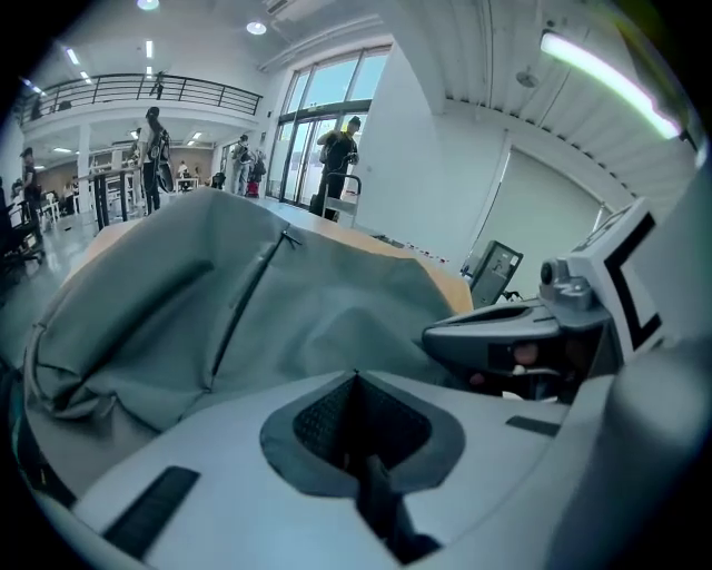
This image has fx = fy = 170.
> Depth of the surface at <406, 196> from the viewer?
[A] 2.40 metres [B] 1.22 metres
A
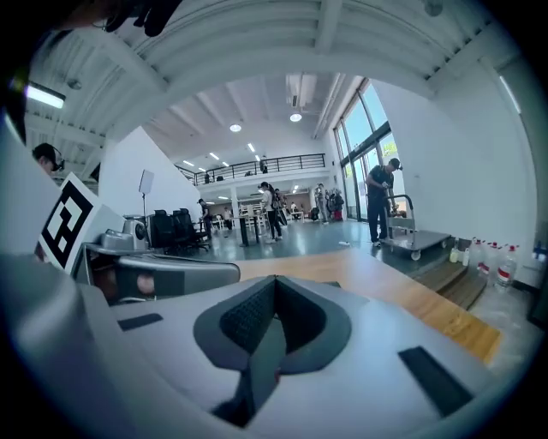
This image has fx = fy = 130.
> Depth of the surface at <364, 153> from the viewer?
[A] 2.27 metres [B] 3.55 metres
B
